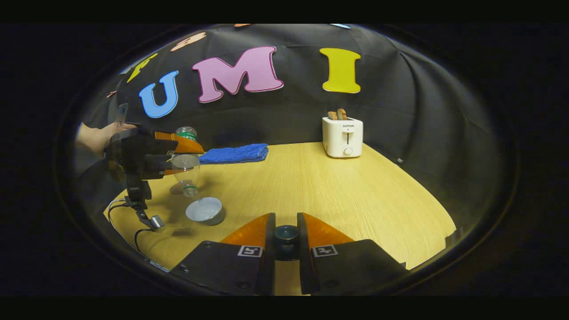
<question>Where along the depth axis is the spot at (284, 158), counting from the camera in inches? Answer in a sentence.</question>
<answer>The distance from the camera to the spot at (284, 158) is 21.8in.</answer>
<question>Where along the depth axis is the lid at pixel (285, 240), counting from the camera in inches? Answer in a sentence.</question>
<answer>The distance from the camera to the lid at pixel (285, 240) is 3.9in.</answer>
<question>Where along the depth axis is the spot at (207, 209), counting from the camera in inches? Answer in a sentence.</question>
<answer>The distance from the camera to the spot at (207, 209) is 9.9in.</answer>
